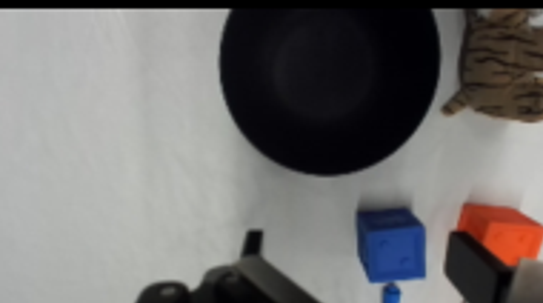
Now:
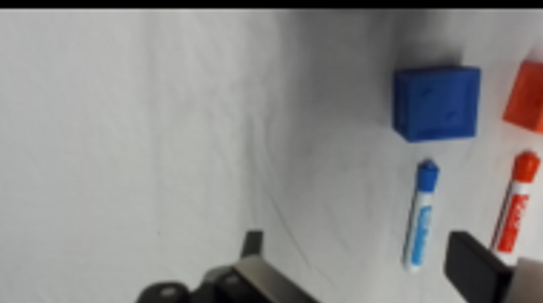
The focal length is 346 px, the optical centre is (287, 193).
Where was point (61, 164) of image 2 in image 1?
[60, 293]
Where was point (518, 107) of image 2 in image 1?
hidden
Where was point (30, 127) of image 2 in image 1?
[33, 262]
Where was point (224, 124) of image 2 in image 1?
[210, 257]
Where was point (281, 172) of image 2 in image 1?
hidden
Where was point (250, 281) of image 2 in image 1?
on the gripper
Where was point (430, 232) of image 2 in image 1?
out of view
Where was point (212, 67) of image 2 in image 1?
[200, 211]
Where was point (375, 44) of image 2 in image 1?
[339, 192]
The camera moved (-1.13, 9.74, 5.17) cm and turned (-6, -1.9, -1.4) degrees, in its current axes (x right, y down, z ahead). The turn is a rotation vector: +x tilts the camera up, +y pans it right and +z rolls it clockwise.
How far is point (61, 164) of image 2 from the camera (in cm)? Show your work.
Match in image 1: (60, 293)
Lens distortion: small
Without the rotation = (60, 293) rotated by (6, 1.9, 1.4) degrees = (79, 248)
Parallax in y = 248 - 164 = 84 px
Pixels from centre = 248 - 193 = 55 px
Depth = (focal length × move down - pixels from centre × move ahead) / parallax = (346 × 9.74 - 55 × 5.17) / 84 = (3370.04 - 284.35) / 84 = 3085.69 / 84 = 36.7 cm
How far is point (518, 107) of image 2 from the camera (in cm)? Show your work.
Match in image 1: hidden, so can't triangulate
Depth ≈ 31.0 cm
